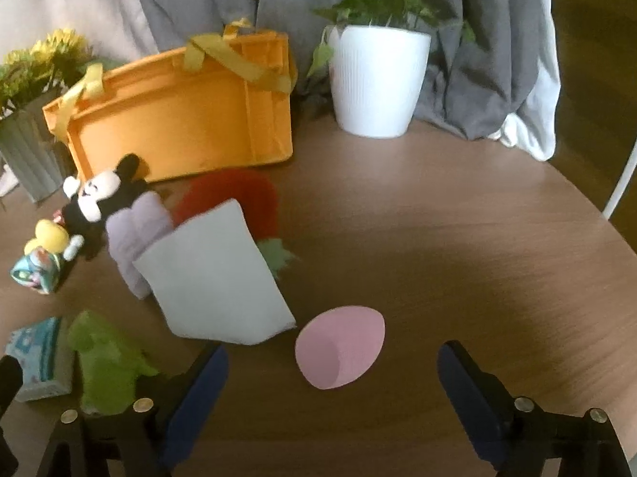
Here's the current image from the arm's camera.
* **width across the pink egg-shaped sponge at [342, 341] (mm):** 48
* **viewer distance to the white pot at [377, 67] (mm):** 291
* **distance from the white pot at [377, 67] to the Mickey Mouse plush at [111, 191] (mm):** 315
